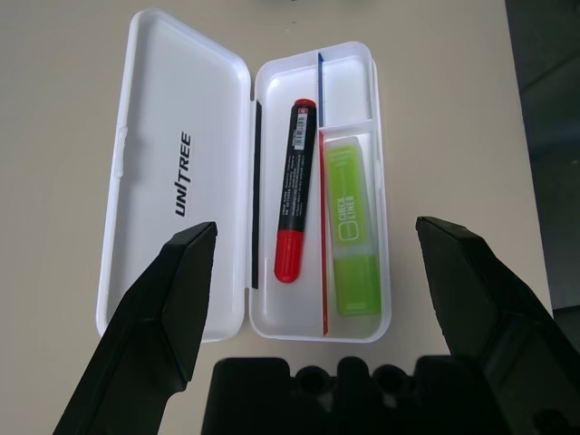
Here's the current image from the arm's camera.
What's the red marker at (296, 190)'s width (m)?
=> About 0.018 meters across.
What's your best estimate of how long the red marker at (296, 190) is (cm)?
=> 12.5 centimeters or so.
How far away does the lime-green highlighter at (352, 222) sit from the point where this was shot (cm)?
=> Estimated at 22.5 centimeters.
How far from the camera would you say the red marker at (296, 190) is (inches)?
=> Maybe 9.2 inches.
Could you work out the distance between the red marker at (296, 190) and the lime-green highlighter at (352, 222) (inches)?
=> Best guess: 1.6 inches.
